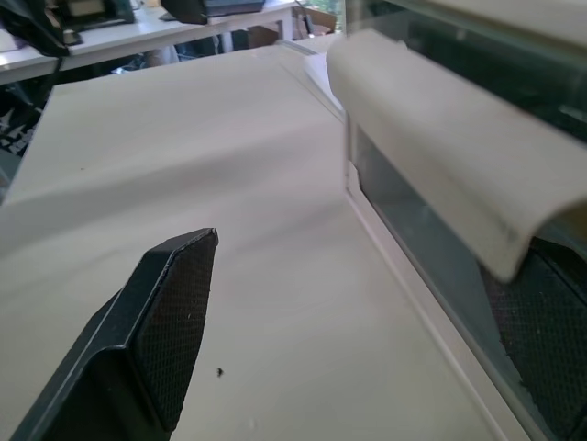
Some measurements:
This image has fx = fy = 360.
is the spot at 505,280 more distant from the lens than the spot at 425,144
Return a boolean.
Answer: False
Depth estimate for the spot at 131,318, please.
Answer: 0.061 m.
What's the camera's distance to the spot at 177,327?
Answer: 0.072 m.
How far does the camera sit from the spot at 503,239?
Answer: 0.074 m.
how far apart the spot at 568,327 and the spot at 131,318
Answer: 0.077 m.
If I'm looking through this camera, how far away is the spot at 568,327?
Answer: 0.064 m.
